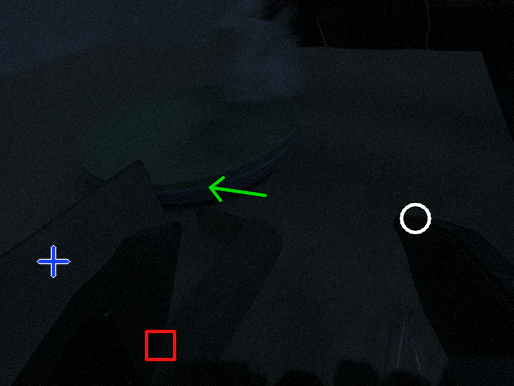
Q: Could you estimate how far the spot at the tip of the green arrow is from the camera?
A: Approx. 0.22 m.
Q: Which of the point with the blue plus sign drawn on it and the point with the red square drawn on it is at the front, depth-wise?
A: The point with the red square drawn on it.
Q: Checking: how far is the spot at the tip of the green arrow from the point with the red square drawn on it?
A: Approx. 0.15 m.
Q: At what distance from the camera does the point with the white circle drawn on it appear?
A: Approx. 0.09 m.
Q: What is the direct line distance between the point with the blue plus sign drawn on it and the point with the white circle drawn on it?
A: Approx. 0.16 m.
